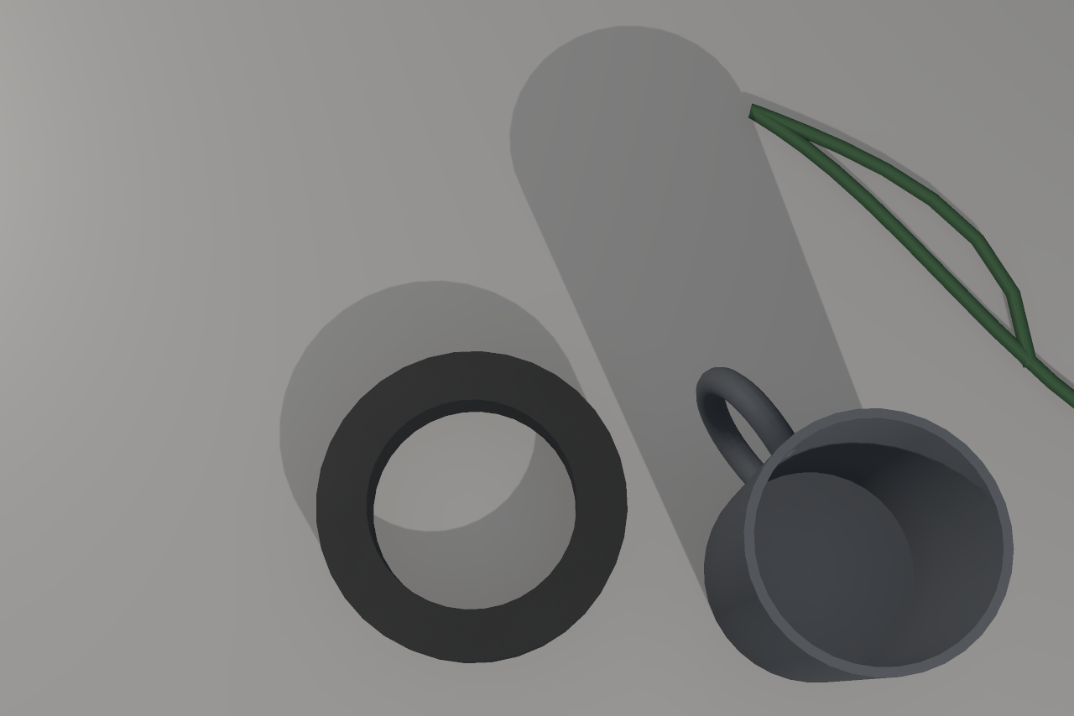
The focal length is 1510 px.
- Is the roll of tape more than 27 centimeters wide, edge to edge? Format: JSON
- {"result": false}
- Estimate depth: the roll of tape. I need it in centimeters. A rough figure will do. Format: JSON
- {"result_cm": 55}
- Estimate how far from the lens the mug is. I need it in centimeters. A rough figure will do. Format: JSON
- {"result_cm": 56}
